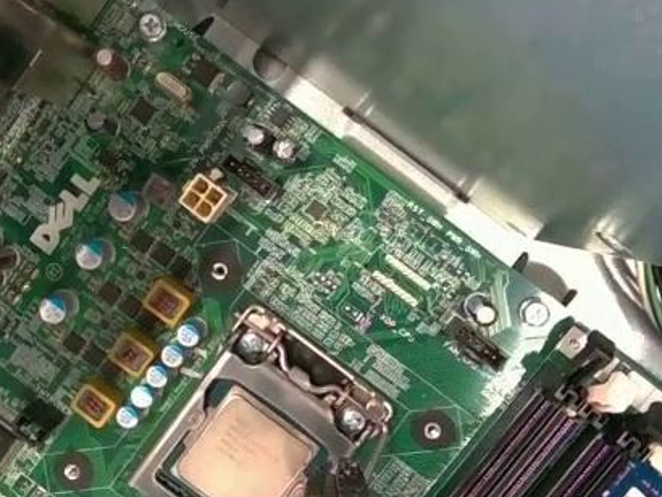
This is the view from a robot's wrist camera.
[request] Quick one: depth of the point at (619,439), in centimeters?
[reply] 16.8
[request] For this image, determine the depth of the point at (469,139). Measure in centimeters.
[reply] 11.8
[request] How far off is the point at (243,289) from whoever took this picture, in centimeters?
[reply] 18.1
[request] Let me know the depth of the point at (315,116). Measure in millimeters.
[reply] 184
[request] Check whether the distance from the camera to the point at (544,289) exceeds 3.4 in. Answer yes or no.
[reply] yes
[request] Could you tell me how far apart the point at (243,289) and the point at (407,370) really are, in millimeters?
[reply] 52
